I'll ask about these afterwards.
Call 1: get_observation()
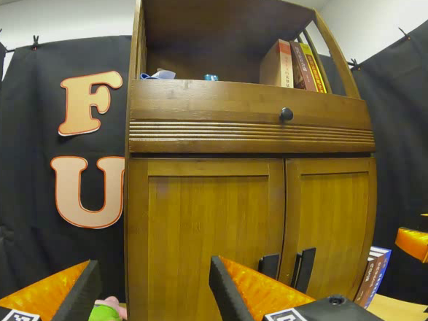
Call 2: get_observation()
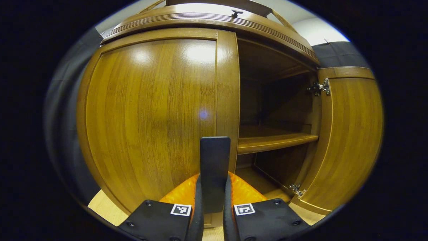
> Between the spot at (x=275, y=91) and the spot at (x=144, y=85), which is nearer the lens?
The spot at (x=144, y=85)
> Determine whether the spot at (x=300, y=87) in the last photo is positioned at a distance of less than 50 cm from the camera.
Yep
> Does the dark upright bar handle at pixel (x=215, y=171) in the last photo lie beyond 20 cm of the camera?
Nope
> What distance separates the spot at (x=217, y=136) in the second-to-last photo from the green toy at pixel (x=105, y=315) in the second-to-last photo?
68.2 cm
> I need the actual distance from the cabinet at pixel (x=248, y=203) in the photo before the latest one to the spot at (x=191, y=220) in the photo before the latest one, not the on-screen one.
10.7 cm
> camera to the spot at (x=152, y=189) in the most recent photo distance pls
13.7 cm
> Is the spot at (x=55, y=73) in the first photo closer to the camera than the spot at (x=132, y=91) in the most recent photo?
Nope
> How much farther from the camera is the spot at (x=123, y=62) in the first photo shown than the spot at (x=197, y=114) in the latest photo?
82.5 cm
